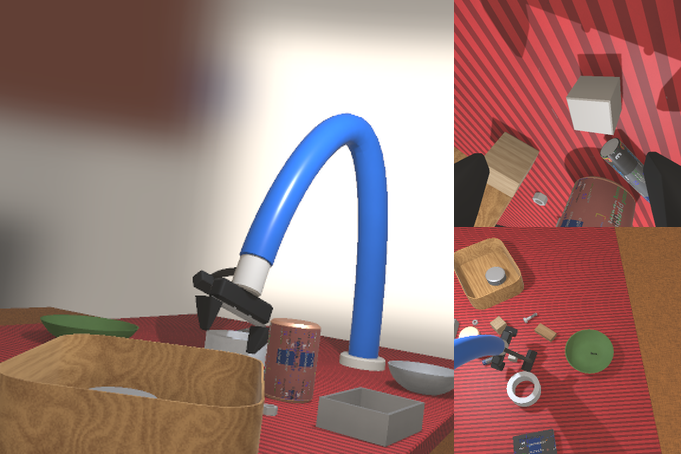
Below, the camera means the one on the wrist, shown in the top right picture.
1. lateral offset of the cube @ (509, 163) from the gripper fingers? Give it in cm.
left by 6.4
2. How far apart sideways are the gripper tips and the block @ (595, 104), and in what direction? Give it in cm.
right by 1.8
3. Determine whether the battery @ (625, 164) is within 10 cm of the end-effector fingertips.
yes
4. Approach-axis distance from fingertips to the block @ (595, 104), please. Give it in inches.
0.7
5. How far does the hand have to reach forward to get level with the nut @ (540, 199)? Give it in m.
0.092
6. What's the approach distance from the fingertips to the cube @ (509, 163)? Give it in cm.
6.0
